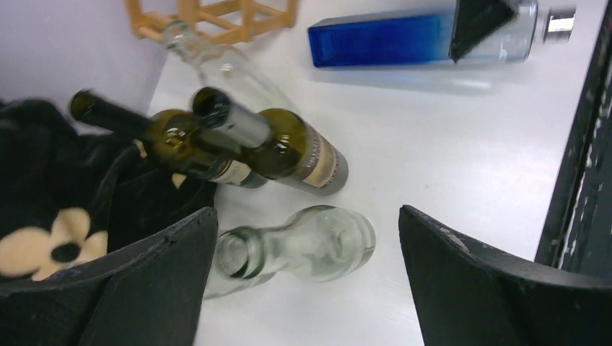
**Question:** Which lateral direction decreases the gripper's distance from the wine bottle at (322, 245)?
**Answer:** right

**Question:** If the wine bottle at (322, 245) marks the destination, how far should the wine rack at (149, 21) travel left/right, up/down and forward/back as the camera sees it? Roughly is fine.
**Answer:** 10in to the right, 11in down, 7in back

